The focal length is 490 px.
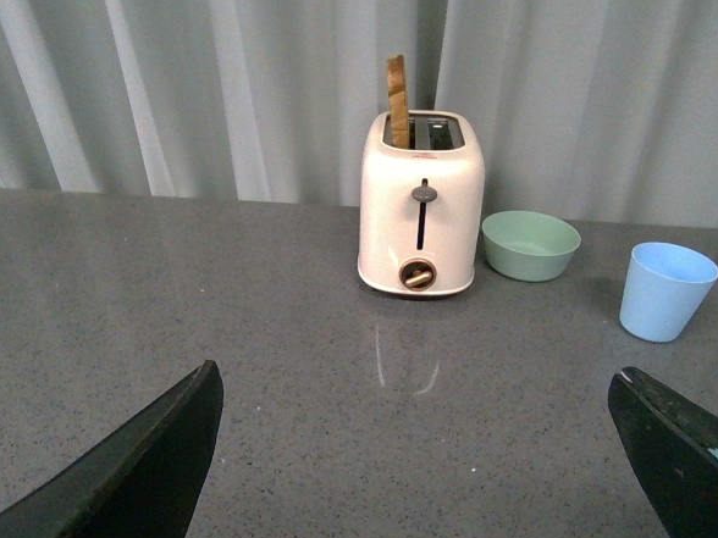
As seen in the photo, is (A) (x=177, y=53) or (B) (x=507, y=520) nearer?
(B) (x=507, y=520)

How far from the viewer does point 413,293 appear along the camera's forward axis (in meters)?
0.535

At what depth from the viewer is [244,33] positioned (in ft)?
2.112

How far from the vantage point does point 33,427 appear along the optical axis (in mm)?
399

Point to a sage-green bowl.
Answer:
(530, 244)

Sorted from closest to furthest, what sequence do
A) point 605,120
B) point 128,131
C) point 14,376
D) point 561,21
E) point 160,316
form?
point 14,376 < point 160,316 < point 561,21 < point 605,120 < point 128,131

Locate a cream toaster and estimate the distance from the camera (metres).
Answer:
(419, 205), 0.481 metres

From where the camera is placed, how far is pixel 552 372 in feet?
1.495

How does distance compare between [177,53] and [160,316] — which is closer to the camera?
[160,316]

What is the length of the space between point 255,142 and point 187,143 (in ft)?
0.405

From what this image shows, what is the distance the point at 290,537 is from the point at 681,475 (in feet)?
0.972

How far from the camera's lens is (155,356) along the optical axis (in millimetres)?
475

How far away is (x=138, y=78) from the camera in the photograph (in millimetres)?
692

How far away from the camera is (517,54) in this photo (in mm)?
642

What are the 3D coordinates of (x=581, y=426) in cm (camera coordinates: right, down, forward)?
(18.6, 13.1, 39.8)

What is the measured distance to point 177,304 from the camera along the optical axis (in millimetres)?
551

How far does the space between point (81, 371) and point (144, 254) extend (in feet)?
0.757

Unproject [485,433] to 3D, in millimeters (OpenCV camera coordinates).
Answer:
(103, 134, 391)

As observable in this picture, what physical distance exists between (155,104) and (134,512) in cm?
75.3
